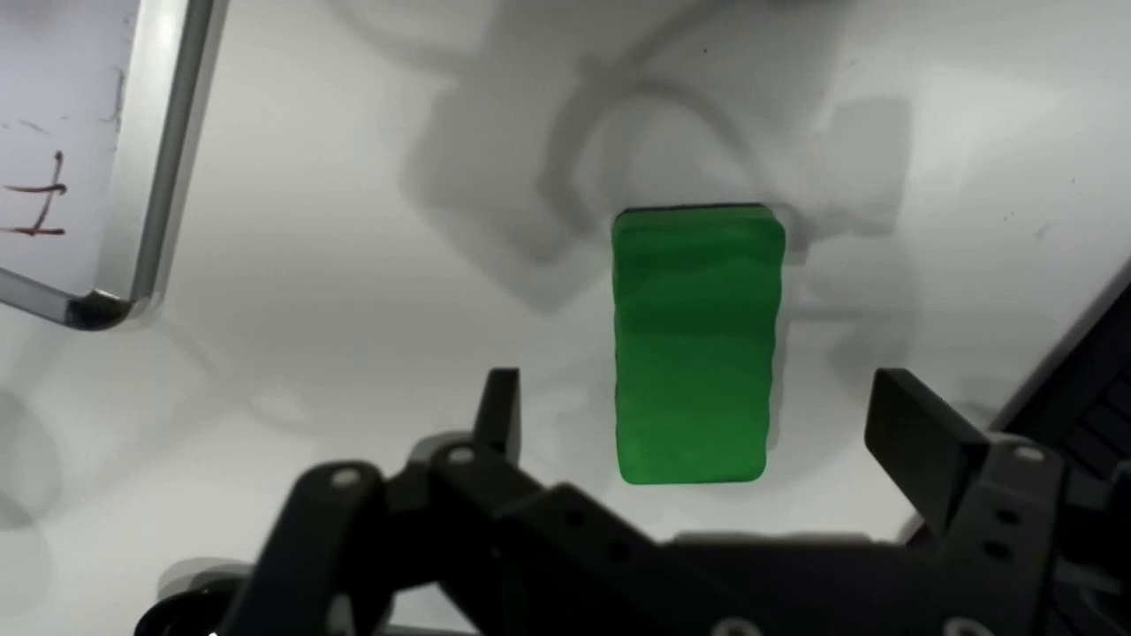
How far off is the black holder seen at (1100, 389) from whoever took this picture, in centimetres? About 22.5 centimetres.
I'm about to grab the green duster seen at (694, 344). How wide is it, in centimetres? About 5.6 centimetres.
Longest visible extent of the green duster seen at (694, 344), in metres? About 0.105 metres.
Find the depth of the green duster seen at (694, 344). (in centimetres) About 22.1 centimetres.
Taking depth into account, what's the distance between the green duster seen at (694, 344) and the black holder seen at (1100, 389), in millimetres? About 143 millimetres.
